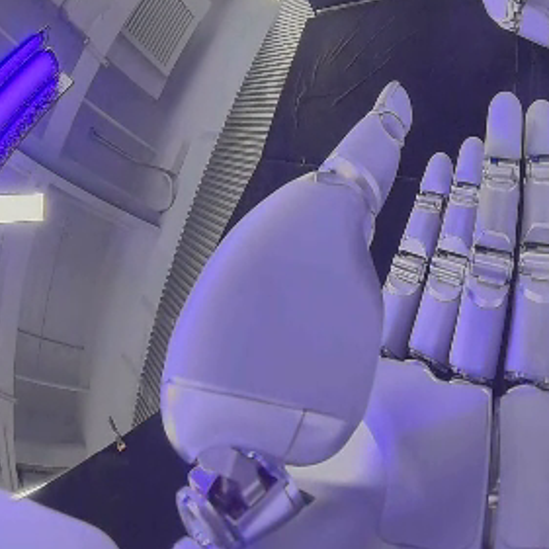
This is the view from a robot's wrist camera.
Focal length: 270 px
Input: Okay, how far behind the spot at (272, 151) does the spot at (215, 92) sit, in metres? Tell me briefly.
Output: Just about 0.56 metres.
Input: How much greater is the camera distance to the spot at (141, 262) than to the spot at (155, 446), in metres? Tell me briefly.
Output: Something like 0.99 metres.
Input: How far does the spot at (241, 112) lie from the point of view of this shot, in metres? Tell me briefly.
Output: Roughly 1.45 metres.
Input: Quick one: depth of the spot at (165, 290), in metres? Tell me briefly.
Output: Estimated at 1.62 metres.
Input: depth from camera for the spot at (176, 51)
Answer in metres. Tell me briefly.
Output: It's roughly 1.58 metres from the lens.
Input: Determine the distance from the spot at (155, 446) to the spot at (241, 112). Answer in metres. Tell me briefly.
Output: That's roughly 1.36 metres.
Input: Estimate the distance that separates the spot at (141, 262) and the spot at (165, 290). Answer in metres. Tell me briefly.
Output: 0.27 metres or so.
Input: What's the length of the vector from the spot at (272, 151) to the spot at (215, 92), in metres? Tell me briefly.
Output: I'd say 0.91 metres.
